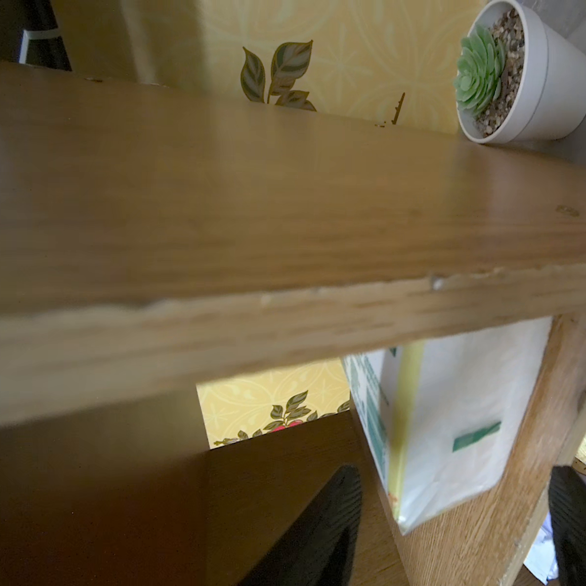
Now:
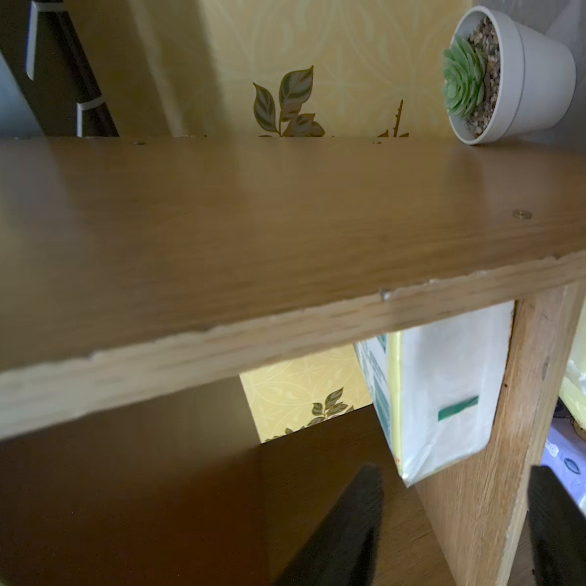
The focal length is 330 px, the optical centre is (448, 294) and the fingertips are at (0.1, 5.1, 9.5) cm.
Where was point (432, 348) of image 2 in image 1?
[459, 360]
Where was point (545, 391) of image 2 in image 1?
[578, 423]
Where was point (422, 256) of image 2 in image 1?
[471, 239]
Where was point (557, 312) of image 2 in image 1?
out of view
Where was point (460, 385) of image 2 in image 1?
[483, 406]
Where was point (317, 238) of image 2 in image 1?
[326, 206]
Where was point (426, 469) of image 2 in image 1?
[428, 513]
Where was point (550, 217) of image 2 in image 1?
out of view
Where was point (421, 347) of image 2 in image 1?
[446, 359]
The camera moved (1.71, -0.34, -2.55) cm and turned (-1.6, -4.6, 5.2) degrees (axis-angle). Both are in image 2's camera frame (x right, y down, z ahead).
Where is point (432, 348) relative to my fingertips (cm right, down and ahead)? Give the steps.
Same point in image 1: (459, 360)
Lens distortion: small
Corrected for the turn = (459, 360) rotated by (1.6, 4.6, -5.2) degrees = (491, 348)
Disparity in x = 491 - 432 = 59 px
Pixels from centre = 491 - 448 = 43 px
Depth = (focal length * move right - pixels from centre * move ahead) / disparity = (330 * 1.71 - 43 * (-2.55)) / 59 = (564.3 - (-109.65)) / 59 = 673.95 / 59 = 11.4 cm
Right of the camera: about -0.5 cm
Down from the camera: about 1.7 cm
Offset = (right, down, depth) - fingertips = (-0.5, 1.7, 11.4) - (0.1, 5.1, 9.5) = (-0.6, -3.4, 1.9) cm
Between the fingers? no
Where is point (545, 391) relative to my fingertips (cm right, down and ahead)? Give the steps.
Same point in image 1: (578, 423)
Lens distortion: small
Corrected for the turn = (578, 423) rotated by (1.6, 4.6, -5.2) degrees = (619, 403)
Disparity in x = 619 - 545 = 74 px
Pixels from centre = 619 - 448 = 171 px
Depth = (focal length * move right - pixels from centre * move ahead) / disparity = (330 * 1.71 - 171 * (-2.55)) / 74 = (564.3 - (-436.05)) / 74 = 1000.35 / 74 = 13.5 cm
Right of the camera: about 3.9 cm
Down from the camera: about 3.7 cm
Offset = (right, down, depth) - fingertips = (3.9, 3.7, 13.5) - (0.1, 5.1, 9.5) = (3.8, -1.4, 4.0) cm
Between the fingers? no
